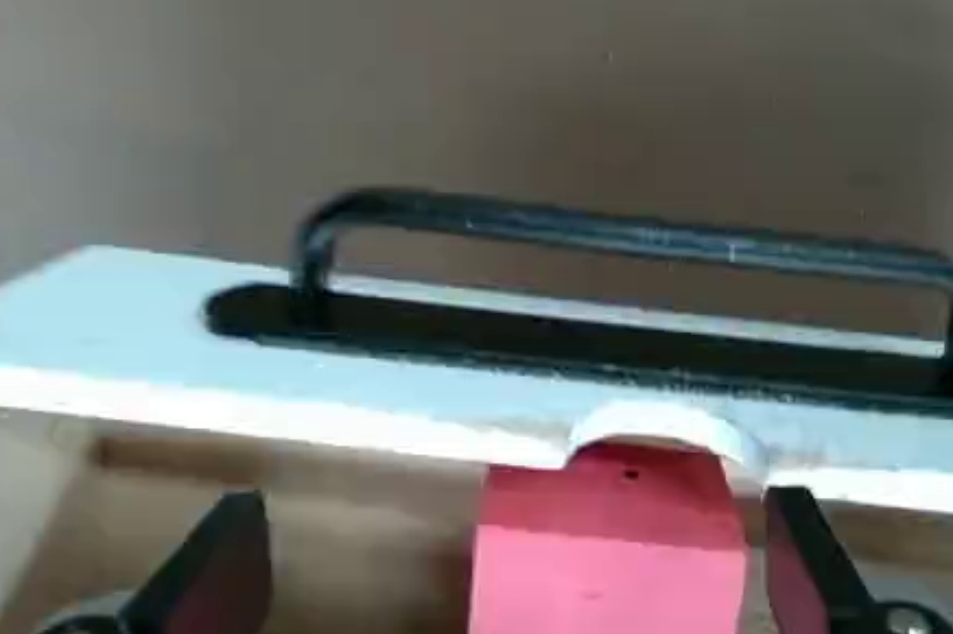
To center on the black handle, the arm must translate left.
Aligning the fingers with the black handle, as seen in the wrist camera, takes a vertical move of 0.047 m up.
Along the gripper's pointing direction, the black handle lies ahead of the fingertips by 0.046 m.
